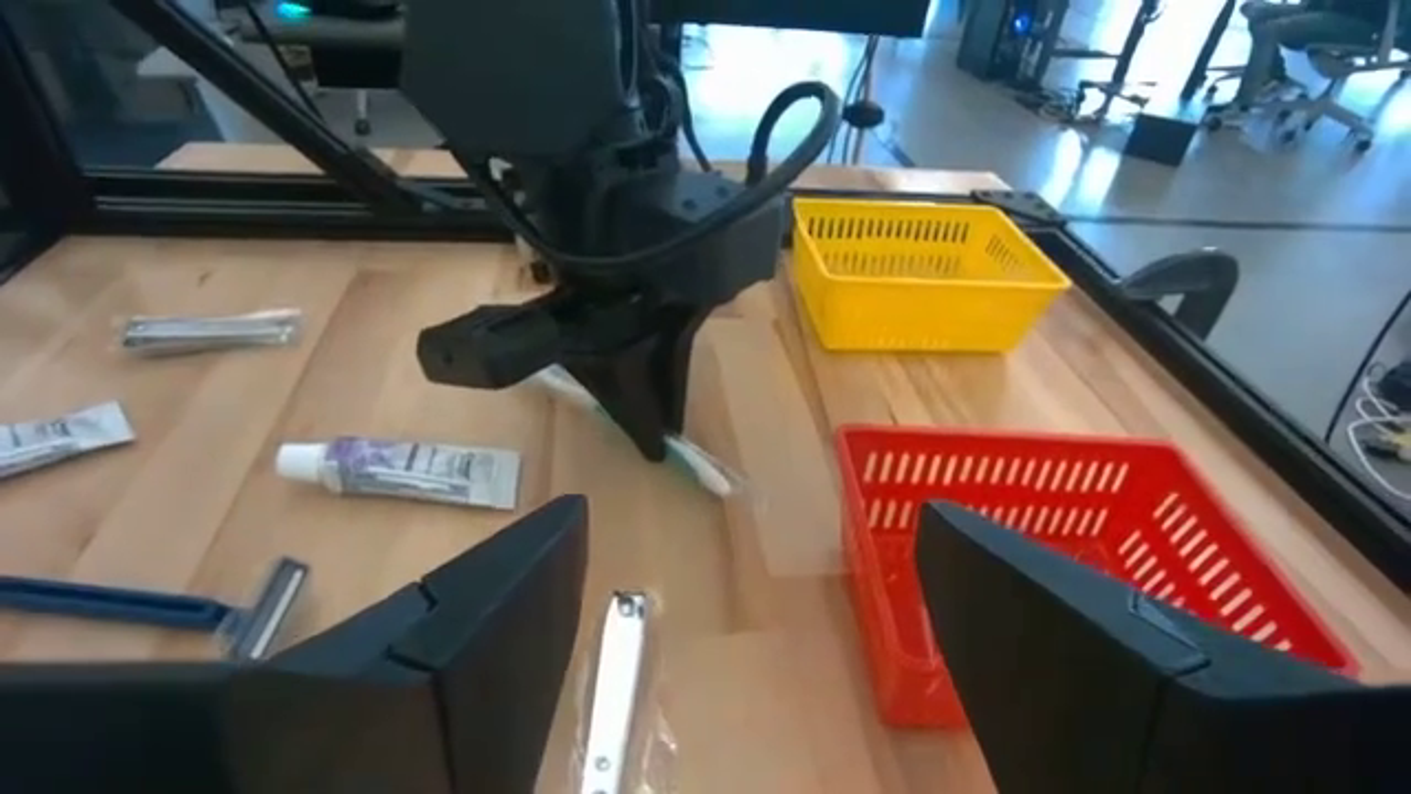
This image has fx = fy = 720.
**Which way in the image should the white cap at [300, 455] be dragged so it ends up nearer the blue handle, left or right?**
Left.

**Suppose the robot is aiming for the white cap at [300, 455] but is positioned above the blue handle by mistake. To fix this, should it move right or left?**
Right.

